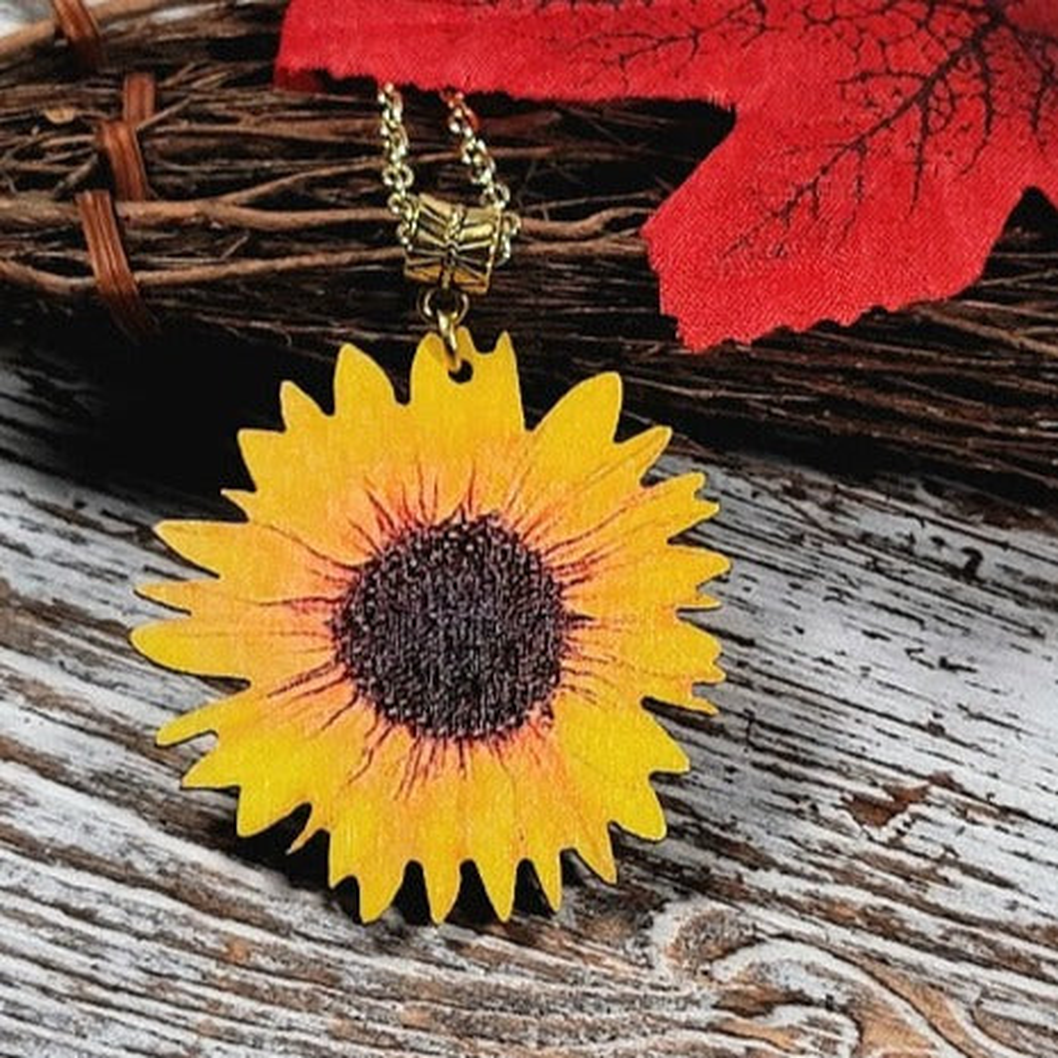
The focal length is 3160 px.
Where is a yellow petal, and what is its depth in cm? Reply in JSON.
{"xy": [465, 422], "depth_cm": 24.1}
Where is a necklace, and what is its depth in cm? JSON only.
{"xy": [447, 597], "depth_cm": 24.0}
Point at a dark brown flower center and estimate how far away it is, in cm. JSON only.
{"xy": [456, 631], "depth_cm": 23.9}
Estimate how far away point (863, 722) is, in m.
0.258
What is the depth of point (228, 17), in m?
0.250
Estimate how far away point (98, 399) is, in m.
0.268
